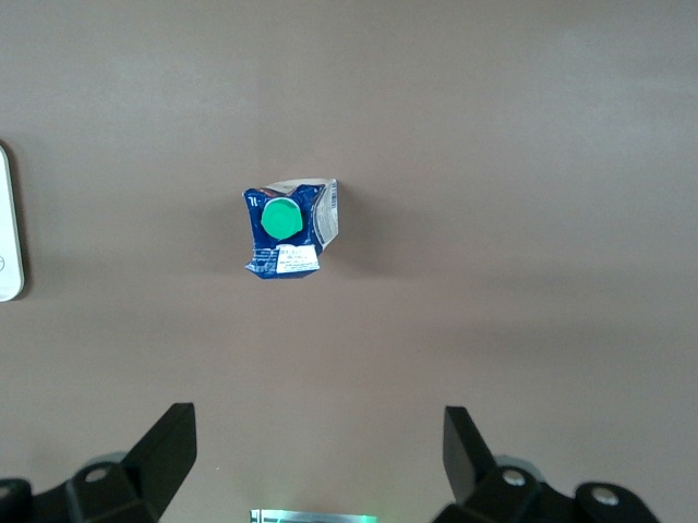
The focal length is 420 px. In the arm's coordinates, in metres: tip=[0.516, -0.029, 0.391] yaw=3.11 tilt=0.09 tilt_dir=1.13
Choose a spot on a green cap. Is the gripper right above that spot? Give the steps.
Green cap: pixel (281, 220)
Where the gripper would land: (351, 248)
Error right in the image ≈ -0.051 m
Error up in the image ≈ 0.057 m
Image right, in the arm's axes = (cos(yaw), sin(yaw)) = (cos(3.11), sin(3.11)) = (-1.000, 0.032)
Image up, in the arm's axes = (-sin(yaw), cos(yaw)) = (-0.032, -1.000)
Move = error right · image right + error up · image up = -0.051 · (-1.000, 0.032) + 0.057 · (-0.032, -1.000) = (0.049, -0.059) m
Target = tip + move = (0.516, -0.029) + (0.049, -0.059) = (0.565, -0.088) m
Length of the move = √(0.049² + (-0.059)²) = 0.077 m
Lined up (within 0.02 m)? 0.077 ≥ 0.02, so no
